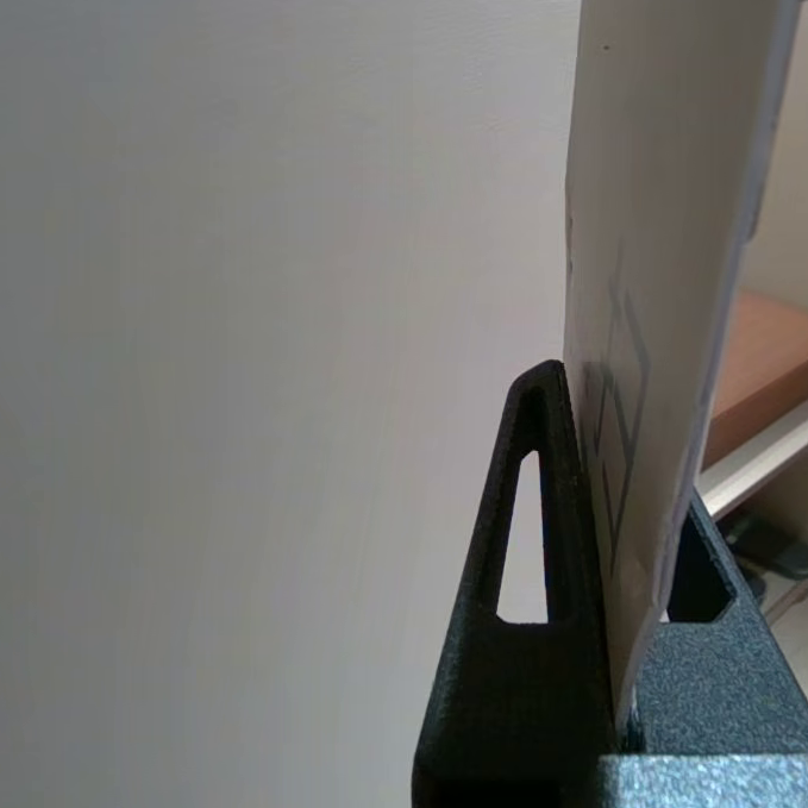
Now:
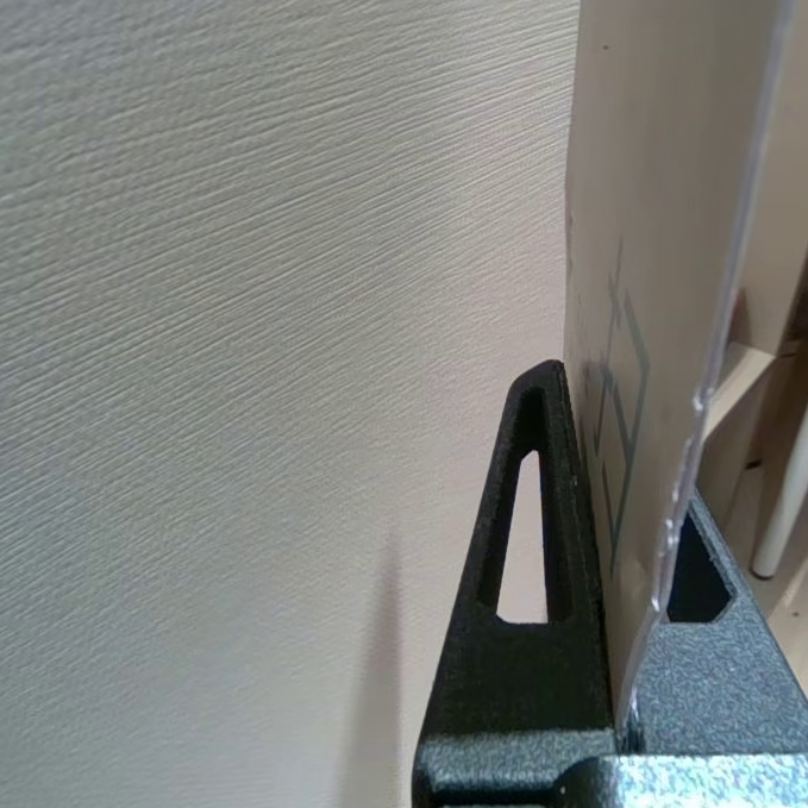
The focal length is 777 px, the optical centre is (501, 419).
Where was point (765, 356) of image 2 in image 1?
out of view
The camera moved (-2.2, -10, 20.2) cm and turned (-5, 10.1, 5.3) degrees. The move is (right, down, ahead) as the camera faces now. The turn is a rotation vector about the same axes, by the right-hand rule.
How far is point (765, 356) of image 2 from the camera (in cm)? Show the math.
In image 1: out of view, so can't triangulate
Depth by eye ≈ 98.1 cm
